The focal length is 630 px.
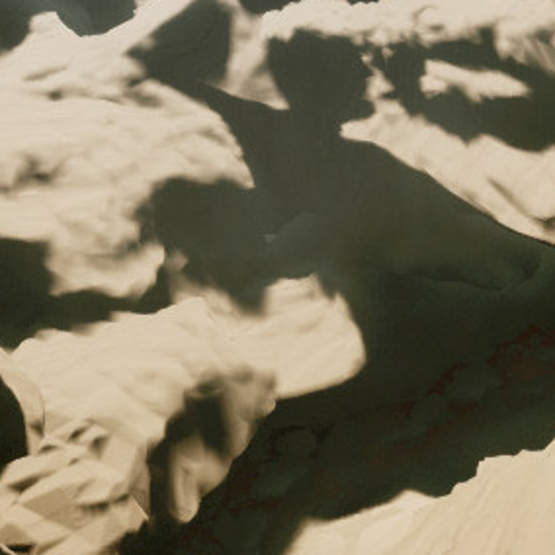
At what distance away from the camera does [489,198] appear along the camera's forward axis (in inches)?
1019

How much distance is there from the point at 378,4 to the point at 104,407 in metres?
26.5

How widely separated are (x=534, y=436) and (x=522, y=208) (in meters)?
14.8

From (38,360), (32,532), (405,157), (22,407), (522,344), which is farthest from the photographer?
(522,344)

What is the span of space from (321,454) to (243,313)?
7488 millimetres

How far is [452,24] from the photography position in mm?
29872

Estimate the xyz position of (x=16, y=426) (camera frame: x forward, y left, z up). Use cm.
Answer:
(1667, 588, -337)

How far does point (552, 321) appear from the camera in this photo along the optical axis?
41.3 meters

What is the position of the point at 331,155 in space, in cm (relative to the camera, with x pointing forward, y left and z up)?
(3524, -322, 709)

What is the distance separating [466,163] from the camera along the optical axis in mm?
27529

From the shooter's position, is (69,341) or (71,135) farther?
(71,135)

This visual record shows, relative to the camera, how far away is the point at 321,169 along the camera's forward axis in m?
36.8

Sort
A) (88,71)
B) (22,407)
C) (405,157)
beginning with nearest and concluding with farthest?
(22,407), (405,157), (88,71)

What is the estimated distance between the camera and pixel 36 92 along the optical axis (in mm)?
34618

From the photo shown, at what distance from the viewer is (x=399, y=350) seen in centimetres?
3201

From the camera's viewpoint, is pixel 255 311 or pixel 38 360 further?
pixel 255 311

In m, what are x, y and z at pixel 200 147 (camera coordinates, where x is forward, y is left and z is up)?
(34.24, 3.86, 7.11)

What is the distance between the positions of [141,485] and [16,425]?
657 cm

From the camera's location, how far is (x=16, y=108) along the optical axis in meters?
32.8

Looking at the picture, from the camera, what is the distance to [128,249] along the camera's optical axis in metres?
29.2

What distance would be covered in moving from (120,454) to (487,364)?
23.5m

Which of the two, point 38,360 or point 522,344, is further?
point 522,344

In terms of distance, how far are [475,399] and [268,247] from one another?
14.3 meters
